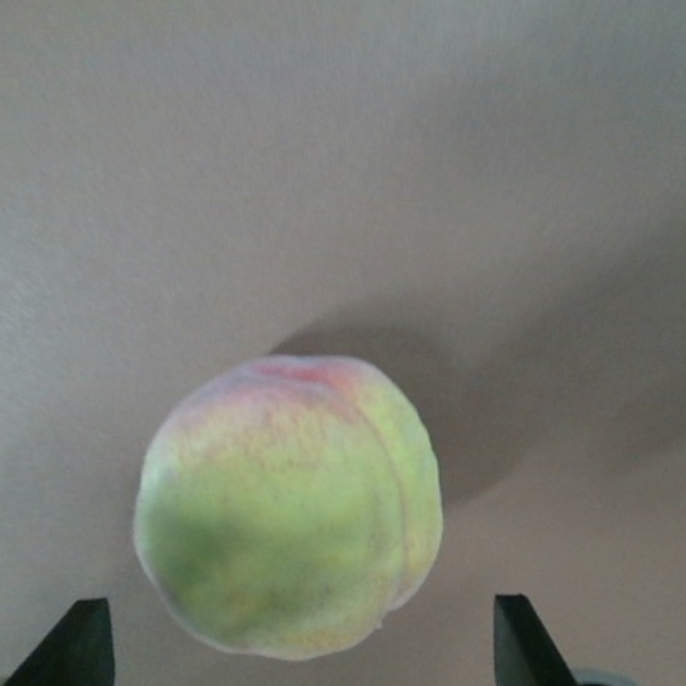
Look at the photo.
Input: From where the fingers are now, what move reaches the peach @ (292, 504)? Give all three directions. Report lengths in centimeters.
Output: Left by 0.1 cm, up by 3.5 cm, back by 2.2 cm.
